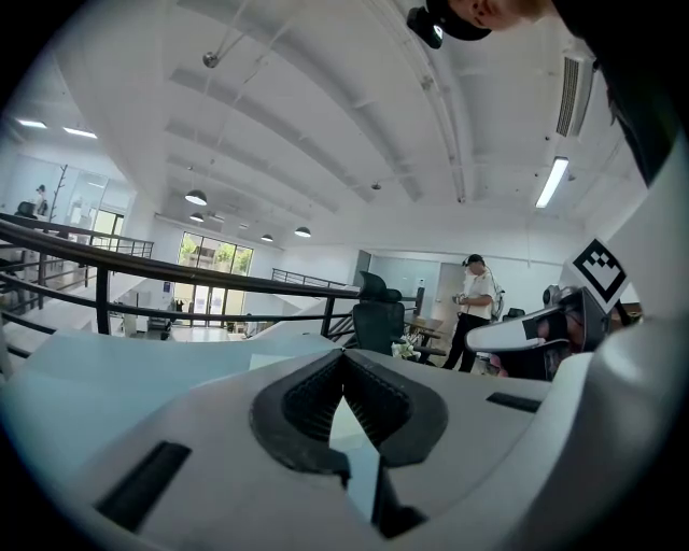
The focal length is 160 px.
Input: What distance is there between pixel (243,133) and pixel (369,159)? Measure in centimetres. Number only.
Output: 292.9
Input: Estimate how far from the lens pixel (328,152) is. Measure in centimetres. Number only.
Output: 323.6
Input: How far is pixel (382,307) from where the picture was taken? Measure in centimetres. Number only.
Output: 123.9
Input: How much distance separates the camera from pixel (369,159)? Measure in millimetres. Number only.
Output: 3226
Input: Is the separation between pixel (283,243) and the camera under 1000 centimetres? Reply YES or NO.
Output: YES
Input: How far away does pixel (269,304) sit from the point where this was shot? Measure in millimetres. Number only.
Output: 7622
